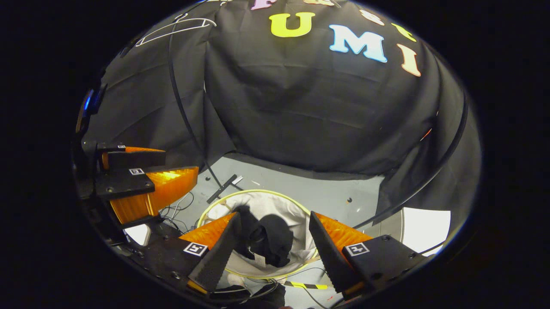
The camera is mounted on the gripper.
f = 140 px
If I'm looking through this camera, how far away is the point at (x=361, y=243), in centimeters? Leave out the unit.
6.5
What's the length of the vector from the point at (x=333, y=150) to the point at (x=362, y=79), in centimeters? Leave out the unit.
54.3
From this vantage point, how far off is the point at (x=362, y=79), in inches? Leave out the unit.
19.2
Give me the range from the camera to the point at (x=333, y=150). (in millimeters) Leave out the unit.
837
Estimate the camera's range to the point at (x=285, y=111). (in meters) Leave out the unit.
0.756
